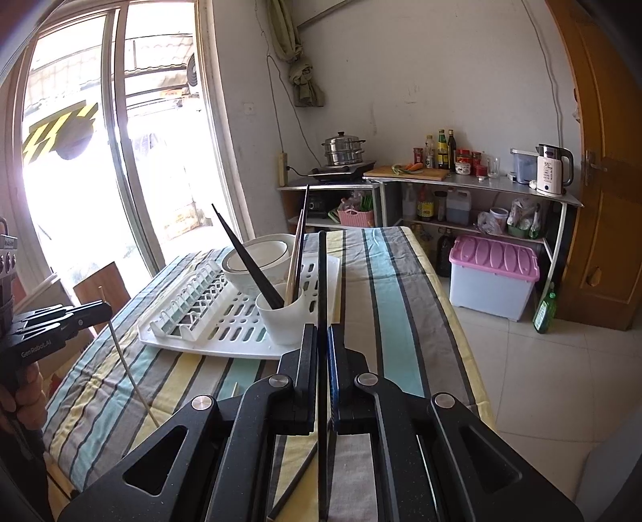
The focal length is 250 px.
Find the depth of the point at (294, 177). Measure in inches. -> 67in
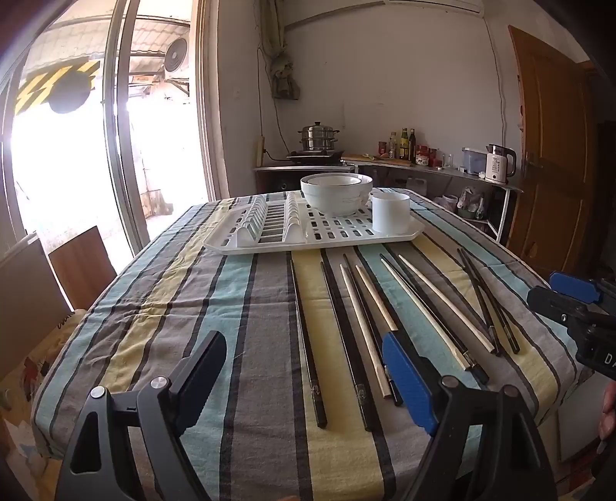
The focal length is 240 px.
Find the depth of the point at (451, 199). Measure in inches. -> 55in
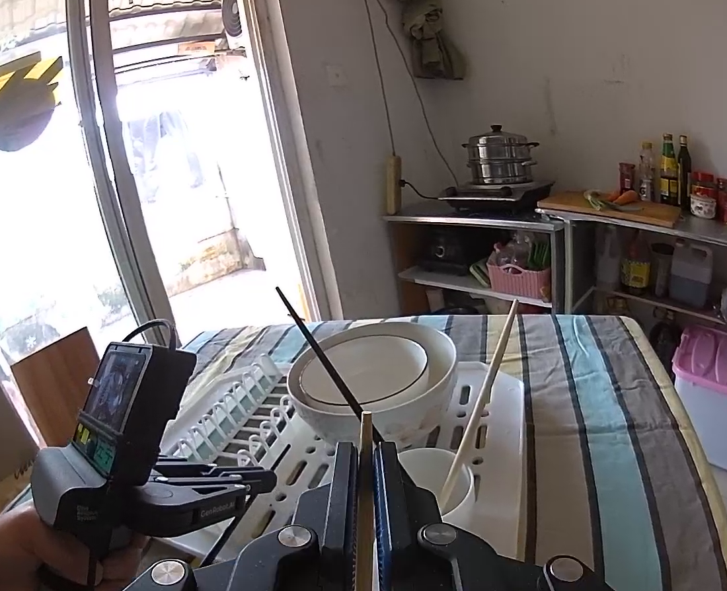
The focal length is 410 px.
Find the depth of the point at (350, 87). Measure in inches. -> 56in
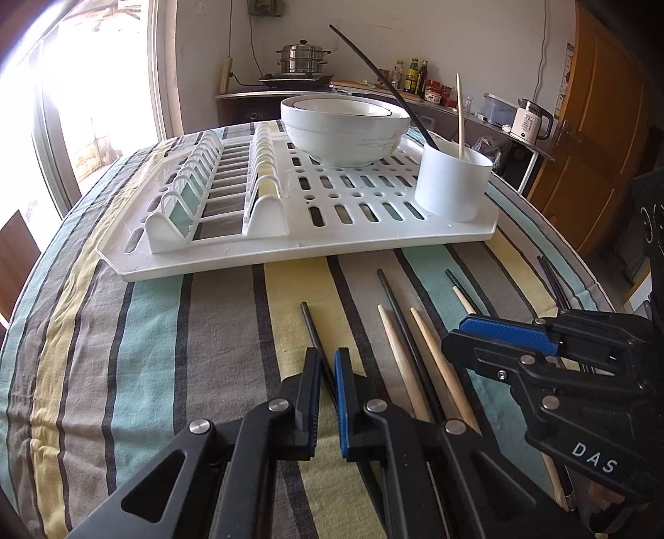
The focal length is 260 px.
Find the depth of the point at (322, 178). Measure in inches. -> 10in
